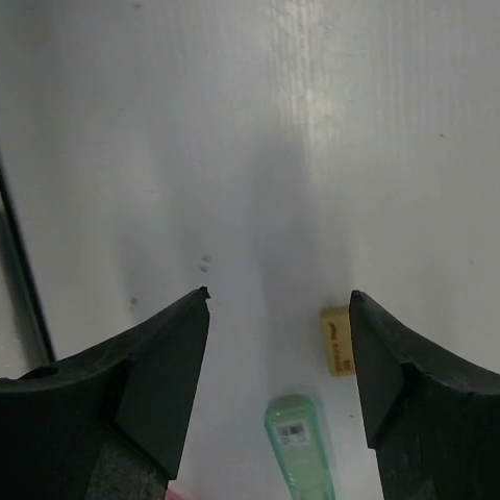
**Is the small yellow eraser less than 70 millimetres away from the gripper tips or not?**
Yes.

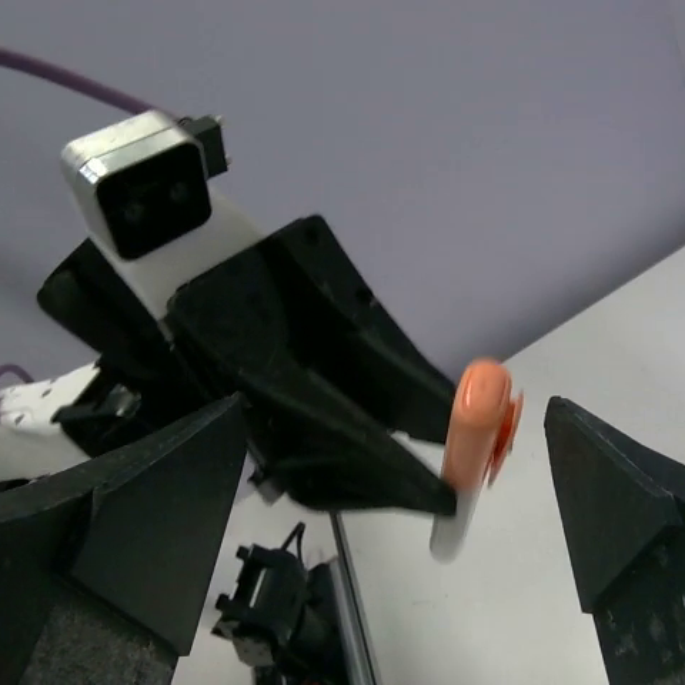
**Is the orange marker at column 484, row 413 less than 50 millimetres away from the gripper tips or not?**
Yes.

